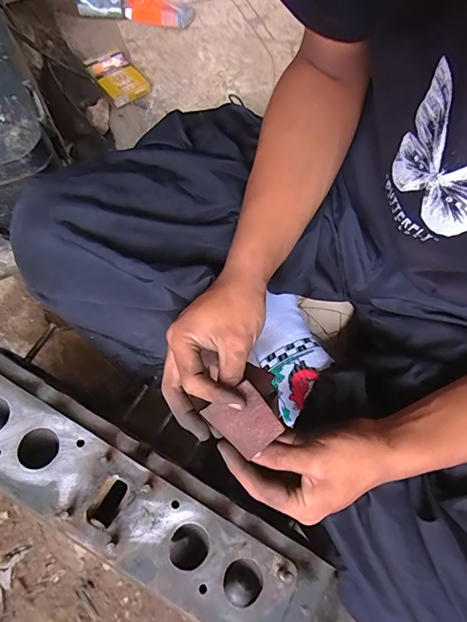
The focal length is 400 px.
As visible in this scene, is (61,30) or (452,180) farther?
(61,30)

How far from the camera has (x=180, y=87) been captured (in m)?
0.695

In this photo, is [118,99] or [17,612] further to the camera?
[118,99]

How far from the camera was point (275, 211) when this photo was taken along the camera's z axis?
382mm

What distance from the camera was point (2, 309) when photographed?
1.939 feet

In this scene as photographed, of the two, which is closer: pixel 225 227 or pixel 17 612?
pixel 225 227

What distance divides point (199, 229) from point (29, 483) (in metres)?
0.276

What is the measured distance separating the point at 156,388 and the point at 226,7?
0.719 meters

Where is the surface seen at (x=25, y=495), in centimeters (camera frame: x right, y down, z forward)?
(-17.6, 15.6, 34.1)

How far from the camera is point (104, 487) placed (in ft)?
1.182

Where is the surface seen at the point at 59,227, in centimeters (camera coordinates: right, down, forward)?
(-15.7, -7.5, 36.4)

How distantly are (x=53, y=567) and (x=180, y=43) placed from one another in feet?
2.773

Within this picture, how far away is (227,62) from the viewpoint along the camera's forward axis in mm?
717

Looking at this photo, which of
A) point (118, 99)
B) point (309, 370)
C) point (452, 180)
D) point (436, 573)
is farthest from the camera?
point (118, 99)

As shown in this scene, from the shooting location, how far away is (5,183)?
42.3cm

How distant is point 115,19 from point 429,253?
716 millimetres

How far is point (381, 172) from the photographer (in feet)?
1.322

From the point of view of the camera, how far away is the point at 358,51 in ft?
1.228

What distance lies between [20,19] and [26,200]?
1.792ft

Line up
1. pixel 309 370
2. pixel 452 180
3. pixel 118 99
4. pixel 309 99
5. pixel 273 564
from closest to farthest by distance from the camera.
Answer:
pixel 452 180 < pixel 273 564 < pixel 309 99 < pixel 309 370 < pixel 118 99

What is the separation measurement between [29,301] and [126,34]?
0.514 metres

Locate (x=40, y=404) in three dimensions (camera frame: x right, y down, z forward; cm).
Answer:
(-17.8, 8.7, 37.2)

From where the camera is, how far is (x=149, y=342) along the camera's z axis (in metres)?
0.416
